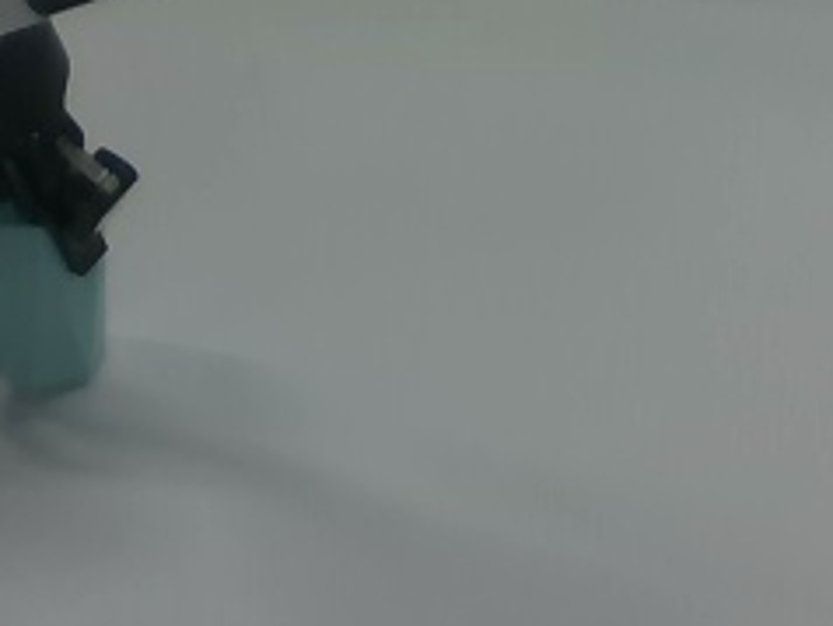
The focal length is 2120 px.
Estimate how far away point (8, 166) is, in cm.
96.8
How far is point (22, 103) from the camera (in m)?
0.931
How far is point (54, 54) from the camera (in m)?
0.942
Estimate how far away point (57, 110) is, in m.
0.949
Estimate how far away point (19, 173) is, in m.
0.970
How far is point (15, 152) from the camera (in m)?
0.966
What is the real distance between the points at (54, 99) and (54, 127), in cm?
1.4
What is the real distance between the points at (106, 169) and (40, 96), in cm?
4.9
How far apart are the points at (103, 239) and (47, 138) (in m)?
0.104
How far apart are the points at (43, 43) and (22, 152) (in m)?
0.061
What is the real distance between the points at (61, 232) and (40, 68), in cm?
11.3
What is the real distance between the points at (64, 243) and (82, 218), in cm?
5.2
